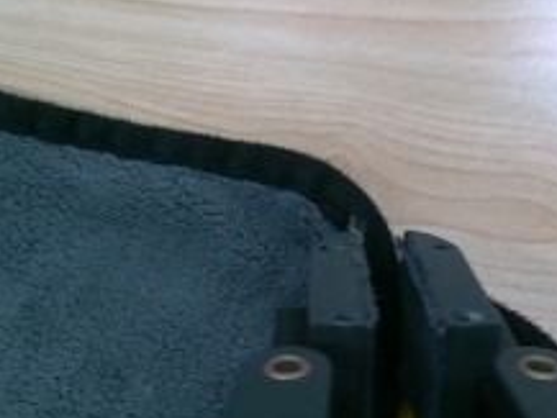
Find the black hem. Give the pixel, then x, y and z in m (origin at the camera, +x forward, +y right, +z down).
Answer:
(178, 142), at (0.146, -0.025, -0.017)

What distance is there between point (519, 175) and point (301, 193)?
0.051 m

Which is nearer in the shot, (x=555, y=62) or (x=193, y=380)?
(x=193, y=380)

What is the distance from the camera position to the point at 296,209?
12.3cm

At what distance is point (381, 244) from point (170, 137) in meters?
0.067

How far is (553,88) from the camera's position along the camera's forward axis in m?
0.136

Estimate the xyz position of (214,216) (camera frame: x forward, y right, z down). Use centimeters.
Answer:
(12.9, -1.4, 0.2)

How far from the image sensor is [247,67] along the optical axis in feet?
0.535

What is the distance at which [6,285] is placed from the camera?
0.426 feet

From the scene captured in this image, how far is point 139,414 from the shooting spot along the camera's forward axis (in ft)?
0.324

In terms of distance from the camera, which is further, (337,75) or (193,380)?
(337,75)

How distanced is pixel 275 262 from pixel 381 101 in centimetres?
5.7

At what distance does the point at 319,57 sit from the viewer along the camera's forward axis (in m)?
0.159

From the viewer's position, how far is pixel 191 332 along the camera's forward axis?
10.8 cm

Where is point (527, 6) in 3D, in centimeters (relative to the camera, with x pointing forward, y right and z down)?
(15.2, 6.9, -5.6)

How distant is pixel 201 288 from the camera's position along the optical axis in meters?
0.115

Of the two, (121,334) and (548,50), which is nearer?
(121,334)
